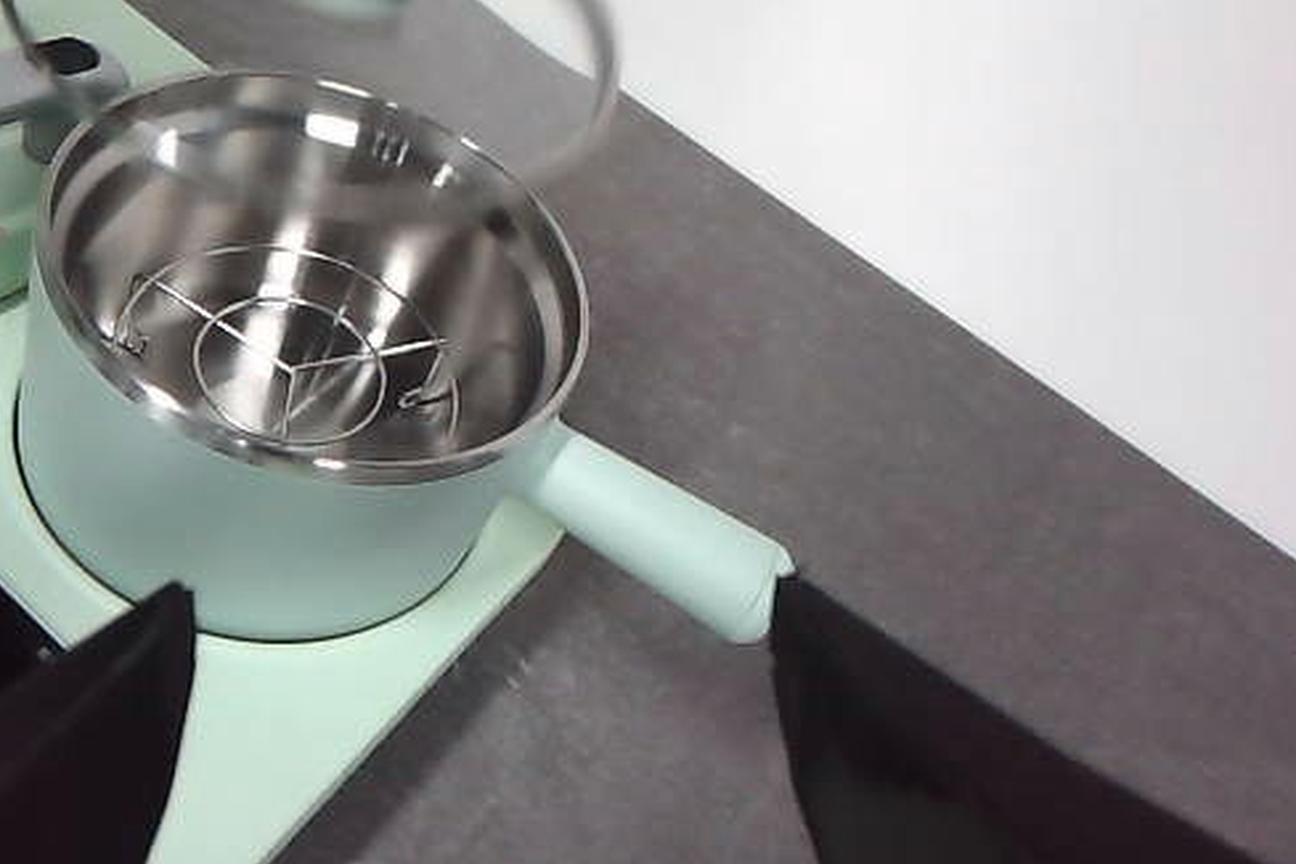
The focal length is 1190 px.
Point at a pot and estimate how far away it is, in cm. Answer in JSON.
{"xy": [287, 390], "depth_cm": 37.7}
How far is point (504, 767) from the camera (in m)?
0.399
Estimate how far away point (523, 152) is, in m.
0.648
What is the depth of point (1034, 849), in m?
0.075
